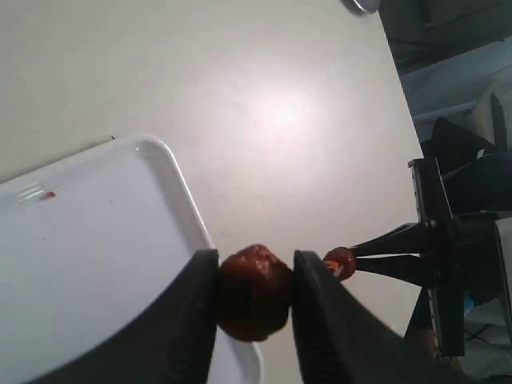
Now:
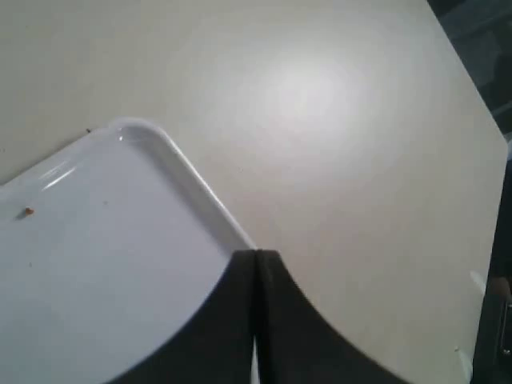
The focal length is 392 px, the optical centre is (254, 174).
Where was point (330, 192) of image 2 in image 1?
[292, 230]
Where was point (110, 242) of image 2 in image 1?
[109, 235]
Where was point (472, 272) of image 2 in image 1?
[394, 324]
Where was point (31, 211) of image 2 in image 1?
[54, 195]
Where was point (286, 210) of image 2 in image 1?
[253, 238]
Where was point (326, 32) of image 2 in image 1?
[314, 92]
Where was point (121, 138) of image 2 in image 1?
[137, 148]
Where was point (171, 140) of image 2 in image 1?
[175, 159]
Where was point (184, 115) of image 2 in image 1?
[187, 140]
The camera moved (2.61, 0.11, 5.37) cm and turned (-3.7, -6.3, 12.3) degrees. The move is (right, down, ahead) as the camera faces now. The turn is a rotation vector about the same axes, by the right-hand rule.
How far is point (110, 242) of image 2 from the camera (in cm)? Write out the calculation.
Same point in image 1: (109, 235)
Lens distortion: small
Corrected for the turn = (109, 235) rotated by (3.7, 6.3, -12.3) degrees = (170, 232)
Disparity in x = 170 - 110 = 60 px
Pixels from centre = 170 - 254 = -84 px
Depth = (focal length × move right - pixels from centre × move ahead) / disparity = (392 × 2.61 - (-84) × 5.37) / 60 = (1023.12 - (-451.08)) / 60 = 1474.2 / 60 = 24.6 cm
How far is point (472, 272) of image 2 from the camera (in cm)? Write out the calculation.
Same point in image 1: (394, 324)
Lens distortion: small
Corrected for the turn = (394, 324) rotated by (3.7, 6.3, -12.3) degrees = (469, 264)
Disparity in y = 264 - 272 = -8 px, too small to triangulate
Depth by eye ≈ 54.0 cm
